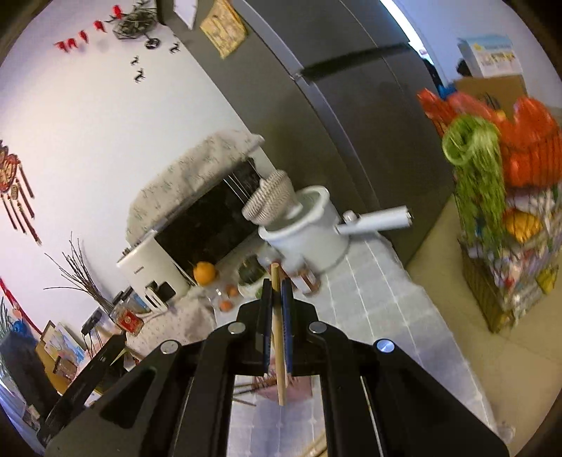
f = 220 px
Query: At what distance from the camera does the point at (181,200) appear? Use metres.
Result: 0.700
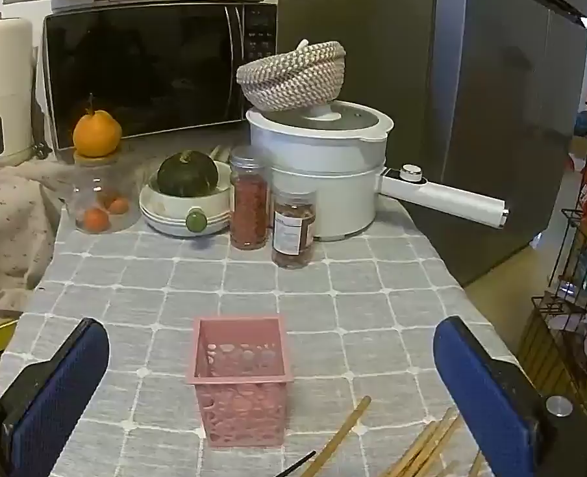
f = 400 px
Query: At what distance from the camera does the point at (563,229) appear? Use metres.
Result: 1.430
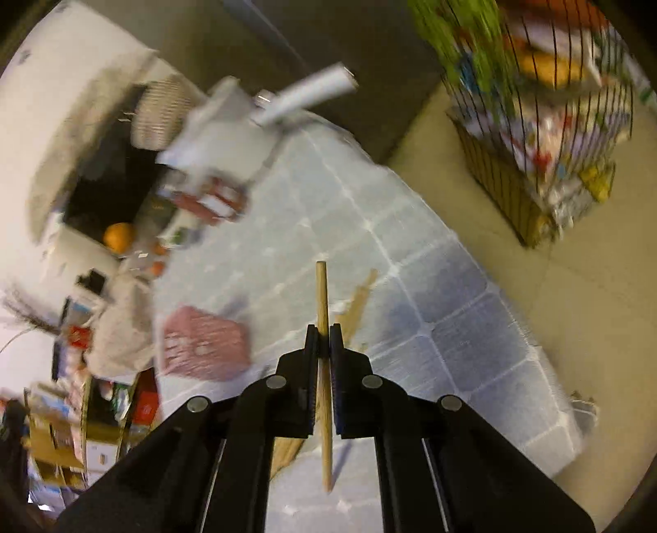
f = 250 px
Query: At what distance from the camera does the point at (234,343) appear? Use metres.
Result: 0.318
